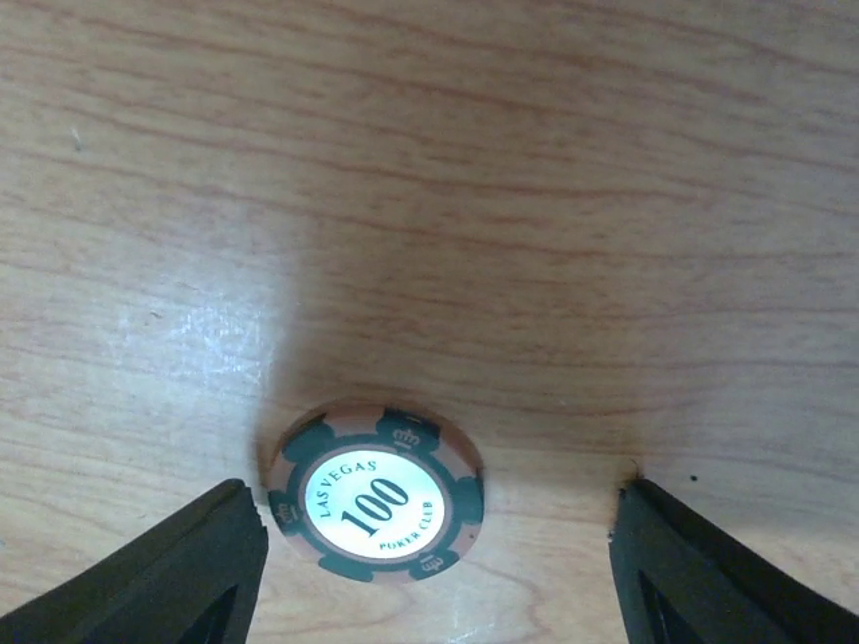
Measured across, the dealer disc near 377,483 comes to 3.9 cm.
